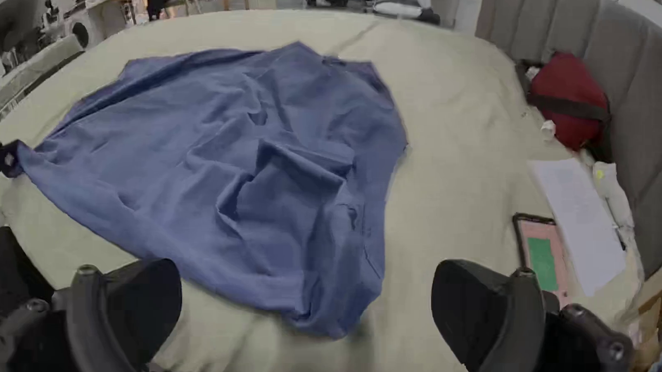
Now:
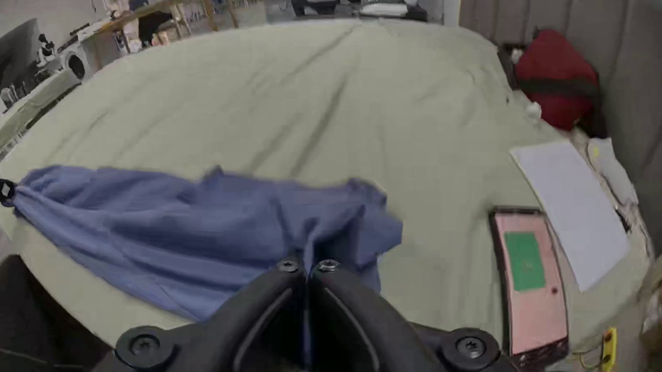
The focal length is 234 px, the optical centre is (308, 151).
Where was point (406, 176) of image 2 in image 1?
[436, 178]
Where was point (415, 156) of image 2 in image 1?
[443, 160]
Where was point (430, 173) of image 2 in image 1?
[458, 177]
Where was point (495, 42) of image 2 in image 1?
[512, 57]
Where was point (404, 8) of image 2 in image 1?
[418, 10]
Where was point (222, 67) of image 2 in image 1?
[240, 47]
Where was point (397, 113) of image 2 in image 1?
[424, 115]
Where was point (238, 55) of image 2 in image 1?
[256, 36]
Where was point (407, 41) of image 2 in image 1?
[427, 44]
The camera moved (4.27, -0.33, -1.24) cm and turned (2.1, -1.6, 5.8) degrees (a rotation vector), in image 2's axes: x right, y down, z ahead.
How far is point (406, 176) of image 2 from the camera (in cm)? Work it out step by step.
Same point in image 1: (436, 178)
Lens distortion: too large to triangulate
Estimated depth ≈ 23.8 cm
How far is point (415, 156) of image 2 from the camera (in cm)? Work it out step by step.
Same point in image 1: (443, 160)
Lens distortion: too large to triangulate
Estimated depth ≈ 25.8 cm
